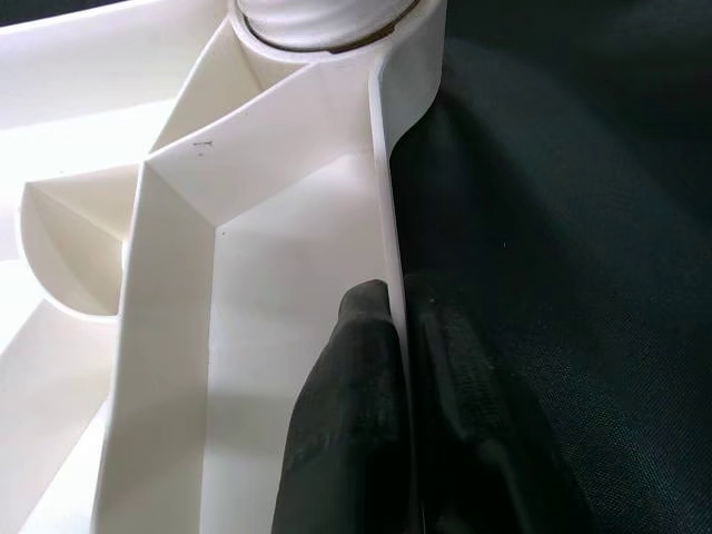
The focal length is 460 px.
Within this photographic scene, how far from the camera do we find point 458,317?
2.74 inches

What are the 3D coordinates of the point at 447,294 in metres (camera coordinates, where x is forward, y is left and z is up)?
(0.076, -0.015, -0.005)

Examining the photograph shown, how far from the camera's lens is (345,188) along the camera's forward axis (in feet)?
0.505

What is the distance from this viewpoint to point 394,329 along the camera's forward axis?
0.071 meters

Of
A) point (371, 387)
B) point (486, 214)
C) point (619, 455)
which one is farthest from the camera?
point (486, 214)

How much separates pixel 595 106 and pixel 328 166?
0.090 m

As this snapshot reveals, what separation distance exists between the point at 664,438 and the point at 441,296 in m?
0.073

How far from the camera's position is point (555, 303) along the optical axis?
0.400ft

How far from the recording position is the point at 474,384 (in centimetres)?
6.0

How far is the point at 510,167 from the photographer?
0.468 ft

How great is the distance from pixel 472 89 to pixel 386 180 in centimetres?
8.0

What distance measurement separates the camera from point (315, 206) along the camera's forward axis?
0.155 meters

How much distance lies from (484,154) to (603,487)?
0.325 ft

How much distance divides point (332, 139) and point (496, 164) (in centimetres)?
5.5

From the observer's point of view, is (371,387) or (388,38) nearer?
(371,387)

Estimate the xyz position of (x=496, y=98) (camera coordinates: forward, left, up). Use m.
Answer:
(0.154, -0.047, 0.058)

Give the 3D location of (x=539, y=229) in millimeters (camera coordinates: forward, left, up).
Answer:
(132, -52, 11)

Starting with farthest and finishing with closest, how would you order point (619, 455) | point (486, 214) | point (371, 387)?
point (486, 214) → point (619, 455) → point (371, 387)

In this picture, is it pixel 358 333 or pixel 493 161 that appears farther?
pixel 493 161

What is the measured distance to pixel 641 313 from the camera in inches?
4.58

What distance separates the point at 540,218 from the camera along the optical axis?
133mm

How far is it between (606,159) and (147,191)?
5.58 inches
